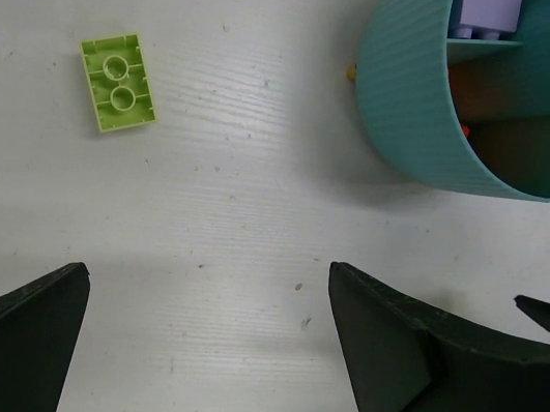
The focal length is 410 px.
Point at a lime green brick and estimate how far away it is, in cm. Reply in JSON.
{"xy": [113, 61], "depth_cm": 21.4}
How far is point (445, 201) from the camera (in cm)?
29.7
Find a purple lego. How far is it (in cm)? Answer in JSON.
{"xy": [486, 6], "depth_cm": 17.8}
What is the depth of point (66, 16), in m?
0.22
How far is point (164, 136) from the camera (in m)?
0.24
